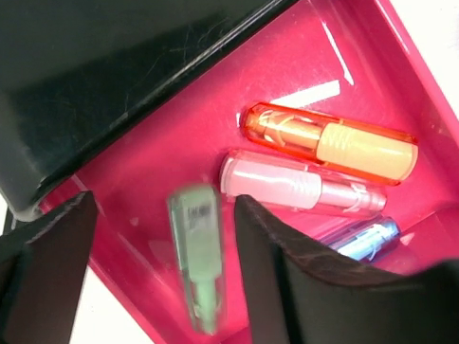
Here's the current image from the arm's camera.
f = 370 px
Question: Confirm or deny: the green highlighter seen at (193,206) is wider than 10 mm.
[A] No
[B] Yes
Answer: B

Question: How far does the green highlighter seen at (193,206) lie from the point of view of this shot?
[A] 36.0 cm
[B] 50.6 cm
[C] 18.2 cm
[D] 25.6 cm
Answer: C

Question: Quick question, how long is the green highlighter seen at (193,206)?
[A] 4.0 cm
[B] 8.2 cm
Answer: B

